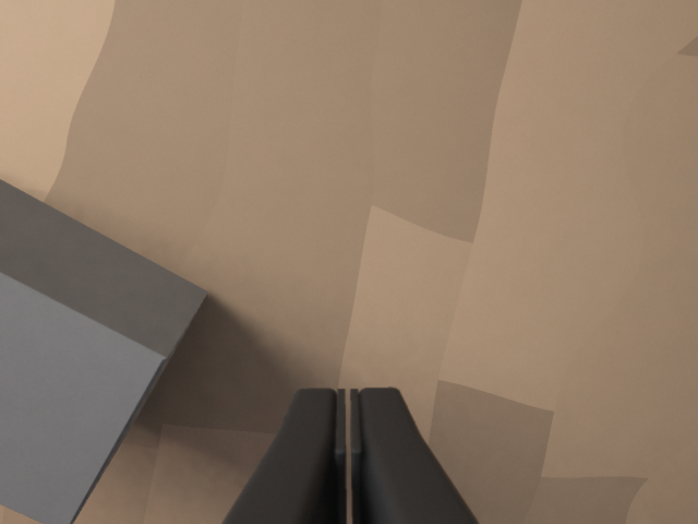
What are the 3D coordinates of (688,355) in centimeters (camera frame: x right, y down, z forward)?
(12.5, 3.4, 22.1)

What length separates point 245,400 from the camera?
0.22 m

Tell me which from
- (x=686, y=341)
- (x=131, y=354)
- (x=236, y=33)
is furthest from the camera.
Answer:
(x=686, y=341)

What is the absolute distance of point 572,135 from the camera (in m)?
0.20

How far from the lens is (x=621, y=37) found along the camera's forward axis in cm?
19.3

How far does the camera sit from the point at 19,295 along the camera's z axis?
14.3 centimetres

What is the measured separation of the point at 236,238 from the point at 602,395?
14.6 cm

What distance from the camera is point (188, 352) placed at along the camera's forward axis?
8.33 inches

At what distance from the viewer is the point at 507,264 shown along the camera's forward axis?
210 mm

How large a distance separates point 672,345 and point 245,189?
164 millimetres

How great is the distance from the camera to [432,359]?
0.22 m

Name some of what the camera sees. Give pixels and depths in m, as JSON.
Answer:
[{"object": "block", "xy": [74, 352], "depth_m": 0.147}]

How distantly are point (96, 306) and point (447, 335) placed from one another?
11.8cm

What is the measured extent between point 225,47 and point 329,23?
0.111 feet

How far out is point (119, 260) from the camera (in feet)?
0.62

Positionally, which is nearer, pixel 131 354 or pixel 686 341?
pixel 131 354

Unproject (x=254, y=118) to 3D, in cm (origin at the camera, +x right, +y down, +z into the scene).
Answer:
(-3.0, -4.6, 19.4)

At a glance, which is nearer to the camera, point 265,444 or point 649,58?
point 649,58
